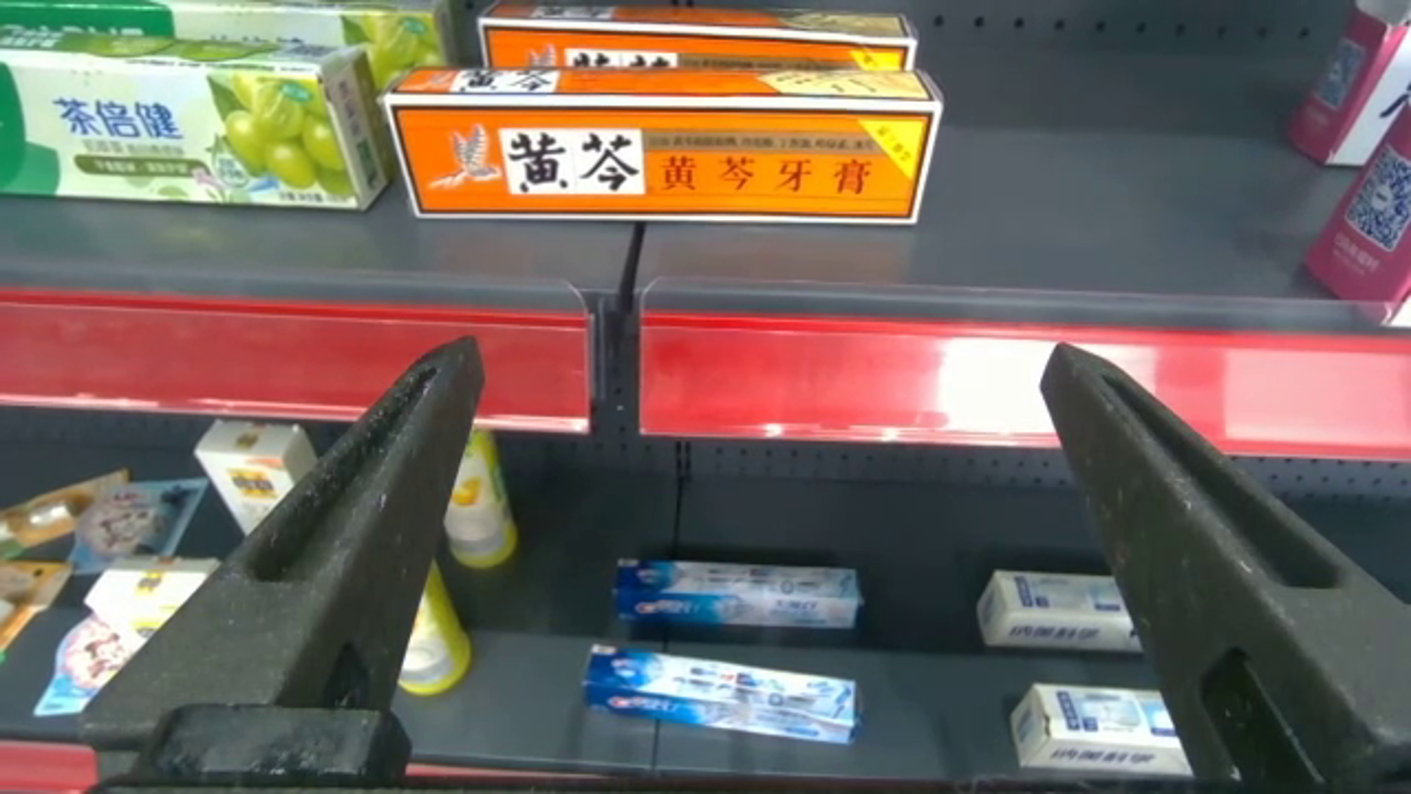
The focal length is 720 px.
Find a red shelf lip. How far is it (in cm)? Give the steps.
Position in the image: (841, 378)
Edge pixels: (1024, 443), (1028, 324)
Size in pixels = sqrt((1028 - 1024)^2 + (443 - 324)^2) = 119 px
True size: about 4.1 cm
Distance from the camera = focal length * true size / size in pixels = 720 * 4.1 / 119 = 24.8 cm
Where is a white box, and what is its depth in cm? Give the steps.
Position in the image: (1046, 609)
Edge pixels: (1058, 646), (1061, 576)
Size in pixels = sqrt((1061 - 1058)^2 + (646 - 576)^2) = 70 px
True size: about 6.0 cm
Distance from the camera = focal length * true size / size in pixels = 720 * 6.0 / 70 = 61.7 cm
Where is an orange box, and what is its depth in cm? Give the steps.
Position in the image: (629, 144)
Edge pixels: (397, 141), (930, 147)
Size in pixels = sqrt((930 - 397)^2 + (147 - 141)^2) = 533 px
True size: about 18.8 cm
Distance from the camera = focal length * true size / size in pixels = 720 * 18.8 / 533 = 25.4 cm
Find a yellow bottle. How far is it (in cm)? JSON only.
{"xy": [437, 649], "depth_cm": 53.7}
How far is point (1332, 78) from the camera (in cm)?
31.6
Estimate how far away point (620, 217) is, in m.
0.271
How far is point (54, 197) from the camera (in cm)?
27.3
